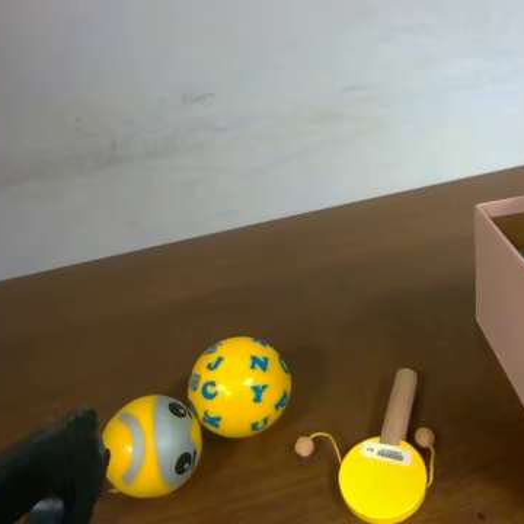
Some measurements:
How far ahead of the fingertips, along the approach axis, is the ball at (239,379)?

Approximately 15.1 centimeters

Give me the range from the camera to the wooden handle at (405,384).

Approximately 31.3 centimeters

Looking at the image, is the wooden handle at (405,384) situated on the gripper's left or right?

Right

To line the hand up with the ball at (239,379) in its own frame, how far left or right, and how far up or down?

Left by 5.6 centimeters and down by 11.4 centimeters

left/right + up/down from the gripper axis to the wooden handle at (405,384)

Right by 4.8 centimeters and down by 13.8 centimeters

